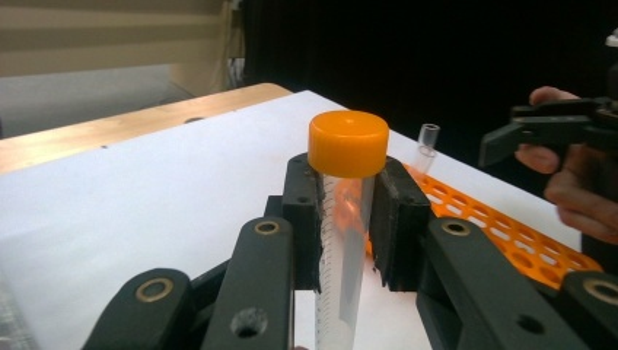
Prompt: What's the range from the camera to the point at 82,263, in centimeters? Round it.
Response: 24 centimeters

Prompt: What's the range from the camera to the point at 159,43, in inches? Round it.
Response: 60 inches

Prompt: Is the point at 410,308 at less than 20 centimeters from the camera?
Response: no

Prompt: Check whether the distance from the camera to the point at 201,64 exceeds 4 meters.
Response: no

